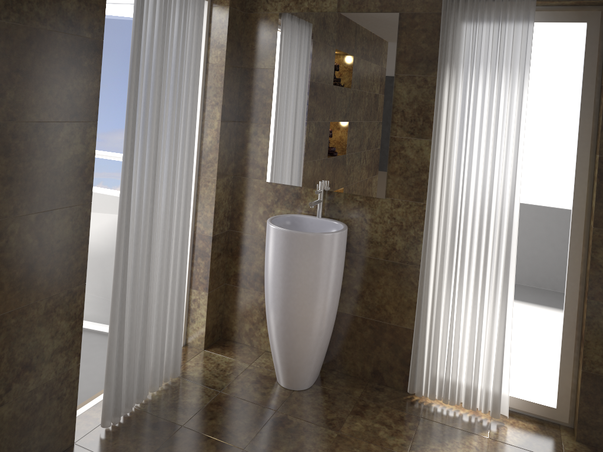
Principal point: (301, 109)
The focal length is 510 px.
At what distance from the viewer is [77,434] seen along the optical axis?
7.58 ft

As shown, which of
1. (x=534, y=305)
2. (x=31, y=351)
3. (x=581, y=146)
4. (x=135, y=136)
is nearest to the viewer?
(x=31, y=351)

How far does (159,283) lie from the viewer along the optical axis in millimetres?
2645

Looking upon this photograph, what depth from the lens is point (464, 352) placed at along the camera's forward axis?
9.00ft

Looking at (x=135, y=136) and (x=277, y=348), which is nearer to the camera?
(x=135, y=136)

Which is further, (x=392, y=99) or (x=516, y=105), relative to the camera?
(x=392, y=99)

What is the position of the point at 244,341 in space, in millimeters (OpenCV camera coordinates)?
(-371, 1498, 3284)

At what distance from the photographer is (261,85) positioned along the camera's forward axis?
328 centimetres

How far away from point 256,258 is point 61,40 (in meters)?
1.86

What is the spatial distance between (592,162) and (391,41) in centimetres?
123

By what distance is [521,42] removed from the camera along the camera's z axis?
8.67 ft

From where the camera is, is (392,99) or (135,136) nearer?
(135,136)

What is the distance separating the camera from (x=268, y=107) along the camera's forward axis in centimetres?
325

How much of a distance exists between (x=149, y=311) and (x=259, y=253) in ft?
2.81

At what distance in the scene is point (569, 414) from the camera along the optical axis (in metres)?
2.65

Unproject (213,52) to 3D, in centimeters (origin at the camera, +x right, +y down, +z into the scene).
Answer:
(-55, -35, 319)

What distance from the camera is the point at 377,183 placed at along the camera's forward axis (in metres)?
2.95

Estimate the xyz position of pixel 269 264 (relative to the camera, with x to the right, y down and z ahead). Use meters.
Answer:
(-0.18, 0.85, 2.78)

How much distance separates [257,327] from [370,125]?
150 cm

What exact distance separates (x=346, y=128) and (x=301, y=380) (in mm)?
1419

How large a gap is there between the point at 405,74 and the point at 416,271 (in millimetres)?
1115

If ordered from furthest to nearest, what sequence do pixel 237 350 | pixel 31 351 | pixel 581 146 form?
pixel 237 350
pixel 581 146
pixel 31 351

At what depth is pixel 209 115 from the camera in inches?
126
